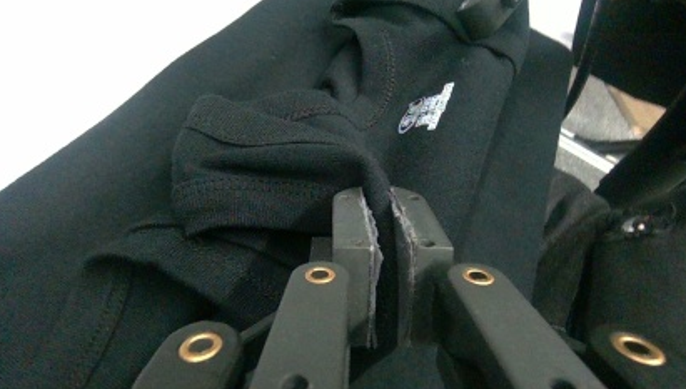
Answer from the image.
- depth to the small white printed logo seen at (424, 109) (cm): 17.2
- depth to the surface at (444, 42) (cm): 18.7
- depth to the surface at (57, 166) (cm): 14.0
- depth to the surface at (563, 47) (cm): 29.1
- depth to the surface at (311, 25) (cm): 21.8
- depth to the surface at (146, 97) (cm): 16.7
